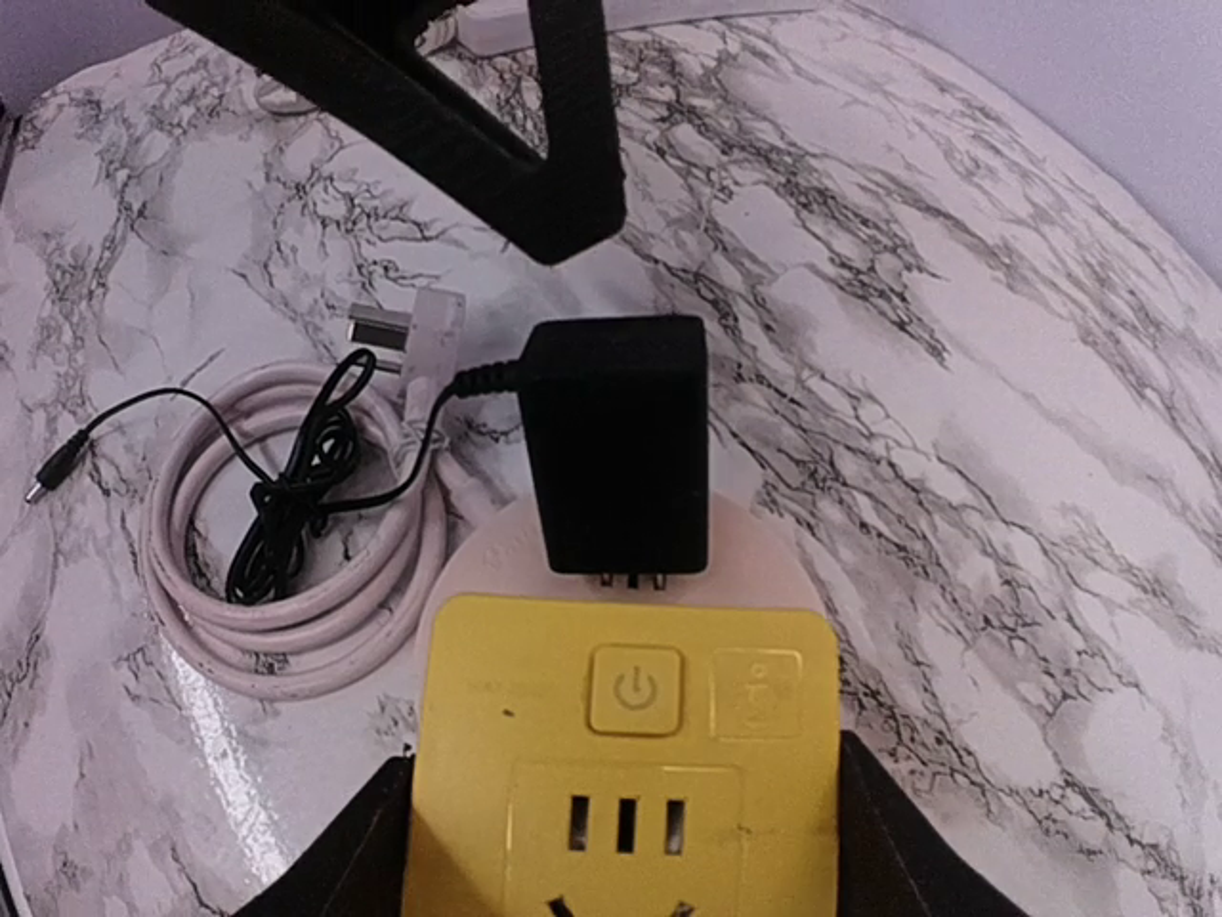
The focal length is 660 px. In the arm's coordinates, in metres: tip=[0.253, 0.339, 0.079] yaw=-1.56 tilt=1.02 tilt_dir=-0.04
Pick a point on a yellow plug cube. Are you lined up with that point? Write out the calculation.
Yellow plug cube: at (631, 759)
Where the gripper would land if lowered straight down: (603, 787)
Gap right in the picture ≈ 0.002 m
Gap up in the picture ≈ 0.003 m
Picture right, in the arm's axes = (cos(yaw), sin(yaw)) = (cos(-1.56), sin(-1.56)) = (0.011, -1.000)
Picture up, in the arm's axes = (-sin(yaw), cos(yaw)) = (1.000, 0.011)
Move = gap right × picture right + gap up × picture up = 0.002 × (0.011, -1.000) + 0.003 × (1.000, 0.011) = (0.003, -0.002) m
Goal = tip + move = (0.253, 0.339) + (0.003, -0.002) = (0.256, 0.337) m
Distance to move = √(0.003² + (-0.002)²) = 0.004 m
Lined up (within 0.02 m)? 0.004 < 0.02, so yes
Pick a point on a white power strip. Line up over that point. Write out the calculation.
White power strip: at (493, 27)
Where the gripper would land if lowered straight down: (603, 787)
Gap right in the picture ≈ -0.054 m
Gap up in the picture ≈ 0.382 m
Picture right, in the arm's axes = (cos(yaw), sin(yaw)) = (cos(-1.56), sin(-1.56)) = (0.011, -1.000)
Picture up, in the arm's axes = (-sin(yaw), cos(yaw)) = (1.000, 0.011)
Move = gap right × picture right + gap up × picture up = -0.054 × (0.011, -1.000) + 0.382 × (1.000, 0.011) = (0.381, 0.058) m
Goal = tip + move = (0.253, 0.339) + (0.381, 0.058) = (0.634, 0.397) m
Distance to move = √(0.381² + 0.058²) = 0.385 m
Already lined up (within 0.02 m)? 0.385 ≥ 0.02, so no
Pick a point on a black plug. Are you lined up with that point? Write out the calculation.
Black plug: at (613, 390)
Where the gripper would land if lowered straight down: (603, 787)
Gap right in the picture ≈ 0.002 m
Gap up in the picture ≈ 0.064 m
Picture right, in the arm's axes = (cos(yaw), sin(yaw)) = (cos(-1.56), sin(-1.56)) = (0.011, -1.000)
Picture up, in the arm's axes = (-sin(yaw), cos(yaw)) = (1.000, 0.011)
Move = gap right × picture right + gap up × picture up = 0.002 × (0.011, -1.000) + 0.064 × (1.000, 0.011) = (0.064, -0.001) m
Goal = tip + move = (0.253, 0.339) + (0.064, -0.001) = (0.317, 0.338) m
Distance to move = √(0.064² + (-0.001)²) = 0.064 m
Lined up (within 0.02 m)? 0.064 ≥ 0.02, so no
